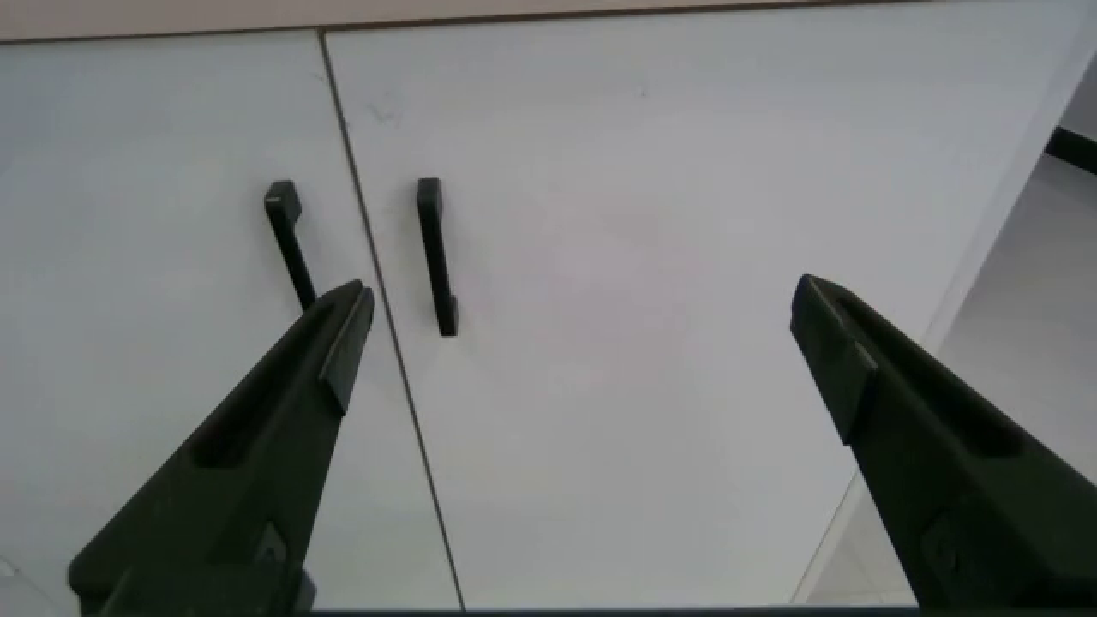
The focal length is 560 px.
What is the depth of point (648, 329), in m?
0.376
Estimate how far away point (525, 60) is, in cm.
27.5
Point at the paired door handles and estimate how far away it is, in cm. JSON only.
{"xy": [436, 257], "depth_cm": 31.5}
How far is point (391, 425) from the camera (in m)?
0.426
